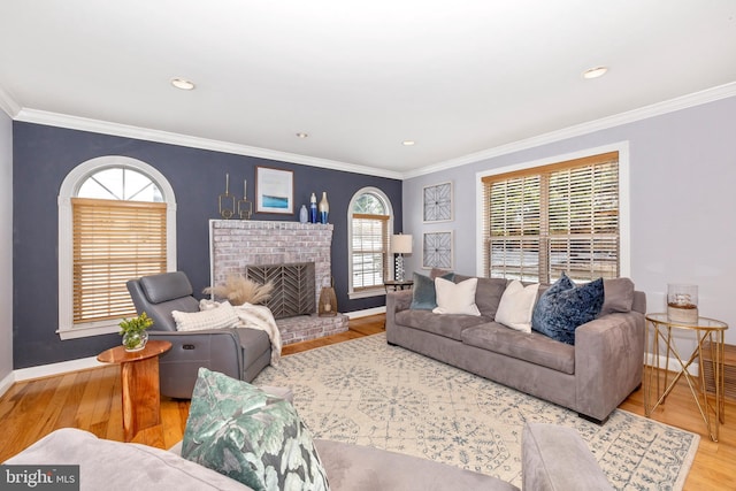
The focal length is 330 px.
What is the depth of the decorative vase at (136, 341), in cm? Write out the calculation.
Edges: (122, 340), (148, 340)
Actual size: about 18.0 cm
Size in pixels = 148 - 122 = 26 px
Depth = focal length * actual size / size in pixels = 330 * 18.0 / 26 = 228.5 cm
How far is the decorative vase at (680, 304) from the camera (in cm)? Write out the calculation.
Edges: (682, 284), (682, 323)
Actual size: about 27.7 cm
Size in pixels = 323 - 284 = 39 px
Depth = focal length * actual size / size in pixels = 330 * 27.7 / 39 = 234.4 cm
